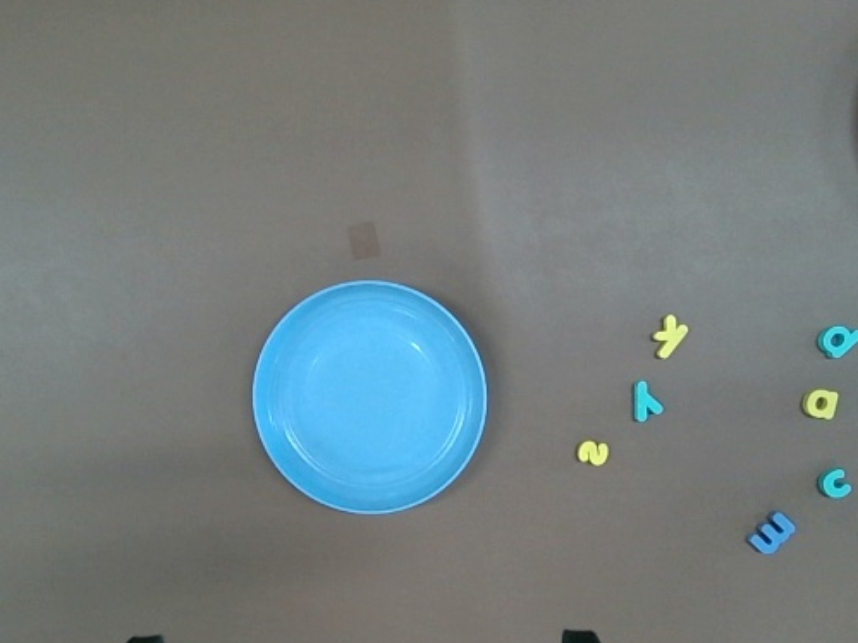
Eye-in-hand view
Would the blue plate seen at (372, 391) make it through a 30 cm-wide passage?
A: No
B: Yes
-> B
